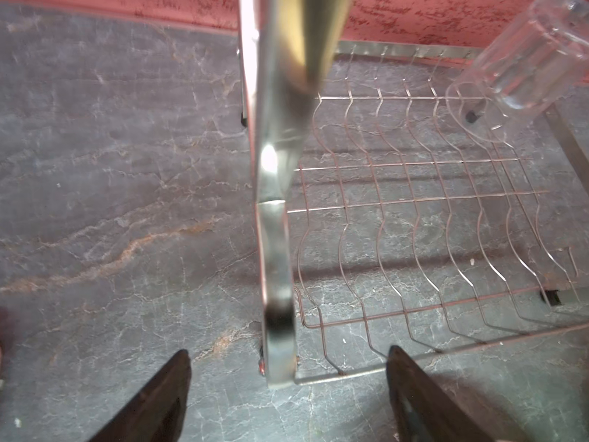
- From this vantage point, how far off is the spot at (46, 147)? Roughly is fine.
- 24 cm.
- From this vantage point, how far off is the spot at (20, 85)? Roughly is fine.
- 25 cm.
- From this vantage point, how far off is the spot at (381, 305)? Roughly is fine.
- 25 cm.
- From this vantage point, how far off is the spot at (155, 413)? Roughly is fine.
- 7 cm.
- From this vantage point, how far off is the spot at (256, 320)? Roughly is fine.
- 22 cm.
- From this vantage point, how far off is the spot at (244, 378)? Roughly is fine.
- 21 cm.
